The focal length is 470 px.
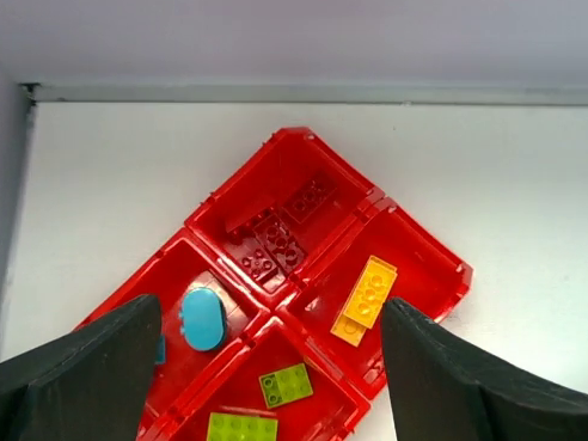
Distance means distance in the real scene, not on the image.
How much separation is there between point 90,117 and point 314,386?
16.33 inches

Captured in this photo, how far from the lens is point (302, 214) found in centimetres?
52.7

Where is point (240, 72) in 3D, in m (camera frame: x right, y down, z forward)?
(-0.065, -0.179, 0.577)

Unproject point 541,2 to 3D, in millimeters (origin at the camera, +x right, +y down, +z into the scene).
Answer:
(244, -213, 475)

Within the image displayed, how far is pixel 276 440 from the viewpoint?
455mm

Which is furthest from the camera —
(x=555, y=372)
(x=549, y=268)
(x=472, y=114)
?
(x=472, y=114)

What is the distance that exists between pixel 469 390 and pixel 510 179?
541 mm

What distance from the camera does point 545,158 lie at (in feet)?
1.873

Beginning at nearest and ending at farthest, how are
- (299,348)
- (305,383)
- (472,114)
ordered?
(299,348)
(305,383)
(472,114)

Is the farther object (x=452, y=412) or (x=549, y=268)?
(x=549, y=268)

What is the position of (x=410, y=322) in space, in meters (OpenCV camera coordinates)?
(0.029, 0.026, 0.117)

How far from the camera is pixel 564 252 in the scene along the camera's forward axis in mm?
533

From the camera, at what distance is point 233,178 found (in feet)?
1.524

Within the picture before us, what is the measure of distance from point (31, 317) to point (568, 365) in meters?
0.581

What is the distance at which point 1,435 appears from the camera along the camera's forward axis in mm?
65

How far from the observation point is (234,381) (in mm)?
471

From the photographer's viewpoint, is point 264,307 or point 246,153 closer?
point 264,307

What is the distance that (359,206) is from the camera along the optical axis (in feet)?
1.516

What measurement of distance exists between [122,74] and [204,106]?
10.7cm

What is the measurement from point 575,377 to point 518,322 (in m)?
0.080

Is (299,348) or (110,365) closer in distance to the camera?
(110,365)

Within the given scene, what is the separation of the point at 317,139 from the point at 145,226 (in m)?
0.218

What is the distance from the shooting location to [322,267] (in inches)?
17.24
